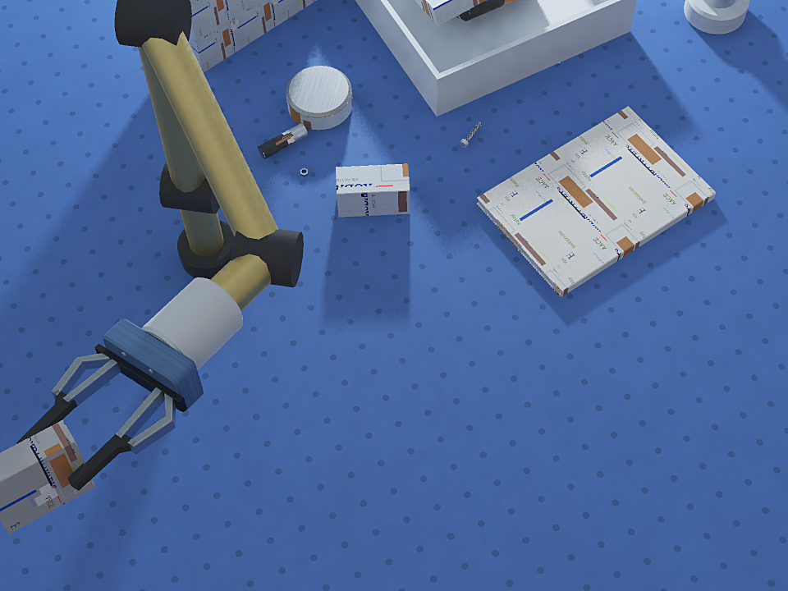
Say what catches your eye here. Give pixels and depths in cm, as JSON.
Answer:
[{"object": "bolt", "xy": [465, 141], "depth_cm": 168.1}, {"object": "can", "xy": [319, 98], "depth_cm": 169.0}]

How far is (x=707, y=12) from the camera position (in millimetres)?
1752

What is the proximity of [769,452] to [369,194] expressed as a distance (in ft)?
1.816

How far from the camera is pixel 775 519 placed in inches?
56.30

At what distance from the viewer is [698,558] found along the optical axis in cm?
141.0

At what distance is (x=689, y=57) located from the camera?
1.758 metres

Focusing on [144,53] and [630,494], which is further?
[630,494]

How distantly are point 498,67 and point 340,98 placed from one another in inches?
8.19

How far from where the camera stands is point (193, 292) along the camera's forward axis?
3.980 ft

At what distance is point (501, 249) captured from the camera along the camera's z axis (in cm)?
161.1

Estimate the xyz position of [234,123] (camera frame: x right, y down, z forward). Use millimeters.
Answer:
(-208, -224, 1716)

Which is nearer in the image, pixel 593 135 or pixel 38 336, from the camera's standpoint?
pixel 38 336

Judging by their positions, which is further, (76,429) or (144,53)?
(76,429)

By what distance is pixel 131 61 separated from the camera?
1772 mm

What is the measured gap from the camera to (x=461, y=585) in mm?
1399

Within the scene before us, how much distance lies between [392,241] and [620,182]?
0.967ft

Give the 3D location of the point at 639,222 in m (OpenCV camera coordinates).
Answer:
(0.300, -0.090, 1.612)

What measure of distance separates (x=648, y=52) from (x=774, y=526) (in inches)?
26.44
